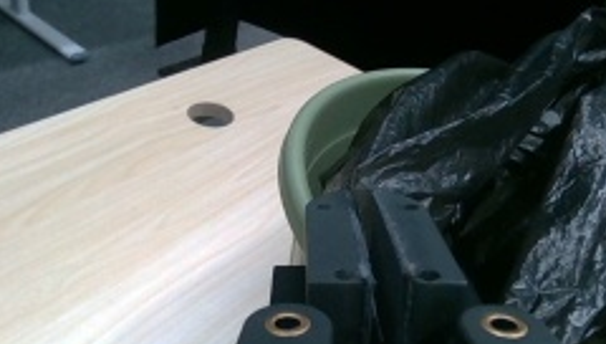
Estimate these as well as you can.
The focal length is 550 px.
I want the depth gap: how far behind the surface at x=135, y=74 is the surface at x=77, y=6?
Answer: approximately 0.337 m
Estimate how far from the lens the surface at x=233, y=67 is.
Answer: approximately 0.692 m
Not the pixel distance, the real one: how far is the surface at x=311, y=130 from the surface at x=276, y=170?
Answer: approximately 0.288 m
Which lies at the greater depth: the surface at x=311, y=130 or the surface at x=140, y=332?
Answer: the surface at x=140, y=332
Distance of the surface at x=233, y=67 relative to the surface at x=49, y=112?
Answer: approximately 1.169 m
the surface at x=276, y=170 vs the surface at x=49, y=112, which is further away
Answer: the surface at x=49, y=112
